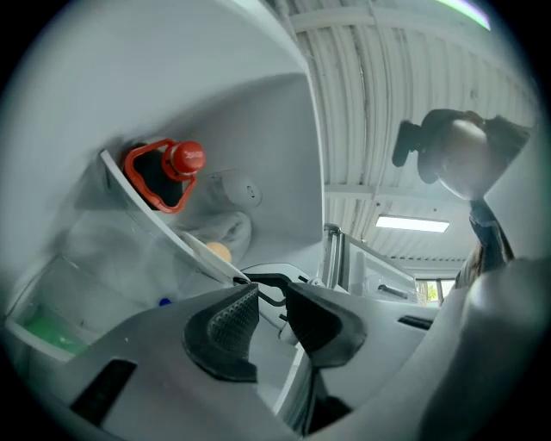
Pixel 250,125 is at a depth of 0.21 m.
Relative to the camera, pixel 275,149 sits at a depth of 0.23 m.
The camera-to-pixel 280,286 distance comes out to 0.20 m.
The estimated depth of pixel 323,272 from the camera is 0.34 m.
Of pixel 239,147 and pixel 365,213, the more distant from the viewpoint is pixel 365,213.
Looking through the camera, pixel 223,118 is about 0.21 m away.
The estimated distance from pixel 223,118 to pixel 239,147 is 0.07 m.
